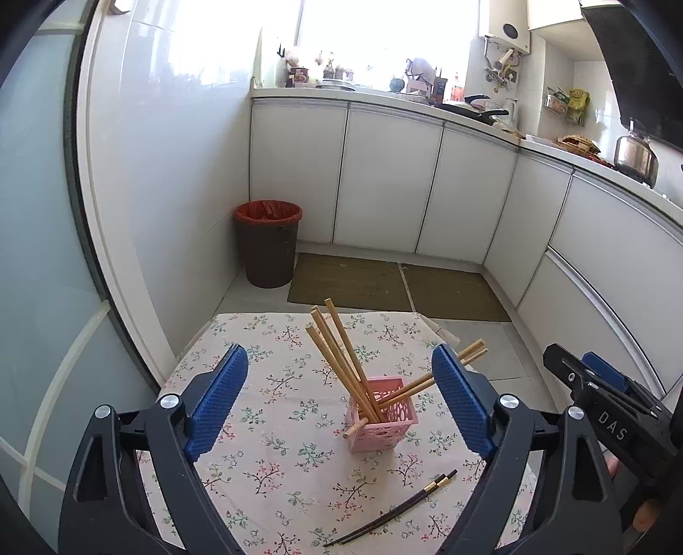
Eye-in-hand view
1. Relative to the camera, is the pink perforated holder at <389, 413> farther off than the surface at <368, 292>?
Nope.
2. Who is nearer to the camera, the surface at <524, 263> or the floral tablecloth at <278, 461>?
The floral tablecloth at <278, 461>.
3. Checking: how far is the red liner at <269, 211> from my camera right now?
105.8 cm.
